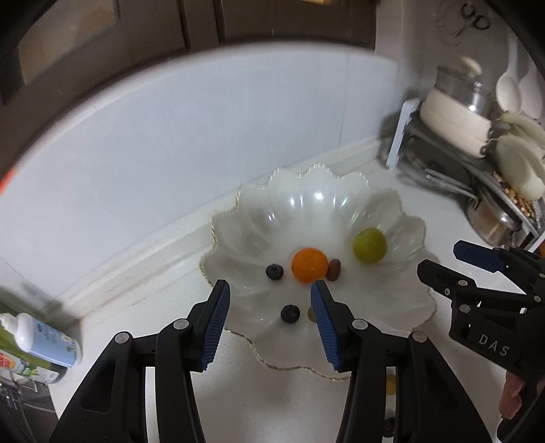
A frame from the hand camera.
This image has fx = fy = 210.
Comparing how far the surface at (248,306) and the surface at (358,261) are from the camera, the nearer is the surface at (248,306).
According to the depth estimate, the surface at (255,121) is 0.238 m from the camera.
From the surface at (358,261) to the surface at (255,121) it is 0.232 m.
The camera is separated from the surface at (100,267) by 0.231 m.
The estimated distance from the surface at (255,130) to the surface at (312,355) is 0.269 m.
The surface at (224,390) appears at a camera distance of 0.188 m.
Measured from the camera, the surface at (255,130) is 0.247 m away.
